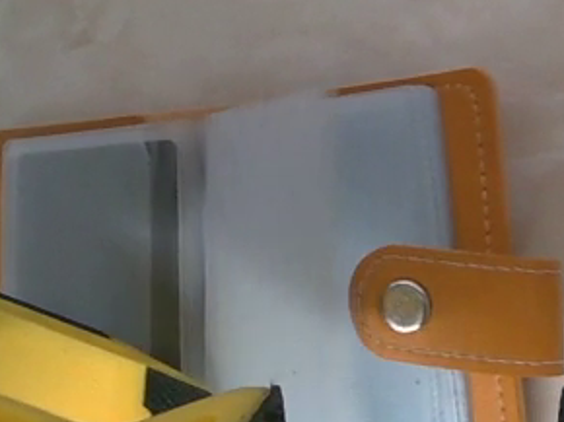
[request] Please tell me the depth of the spot at (413, 32) as seen from the camera.
[reply] 175 millimeters
[request] Work out how far the spot at (397, 94) is from the camera's viewpoint.
[reply] 160 millimeters
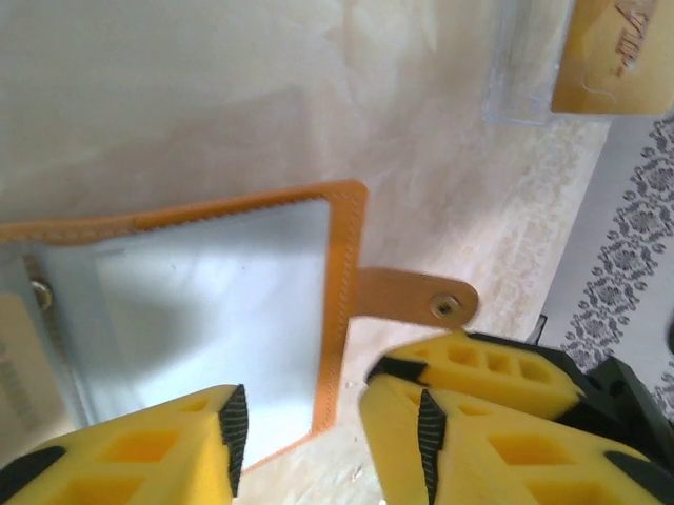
[request] Please tell me the depth of the spot at (81, 69) as seen from the camera.
[reply] 78 millimeters
[request] Work out how far the spot at (35, 211) is from the camera's viewpoint.
[reply] 81 millimeters
